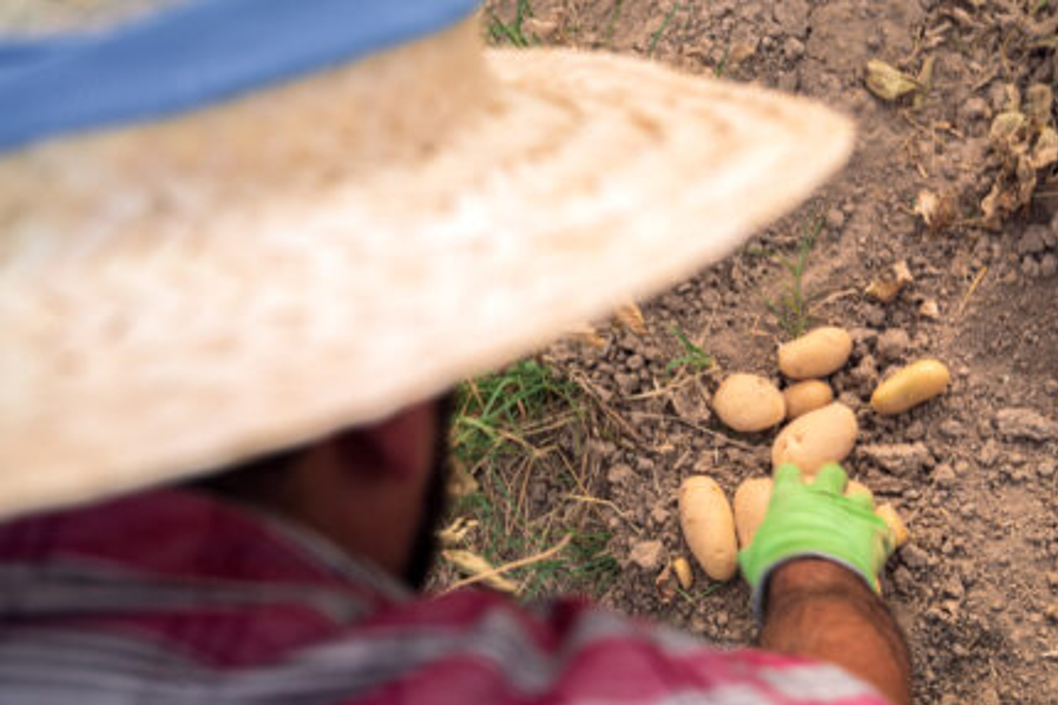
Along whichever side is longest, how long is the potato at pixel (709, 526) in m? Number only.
0.086

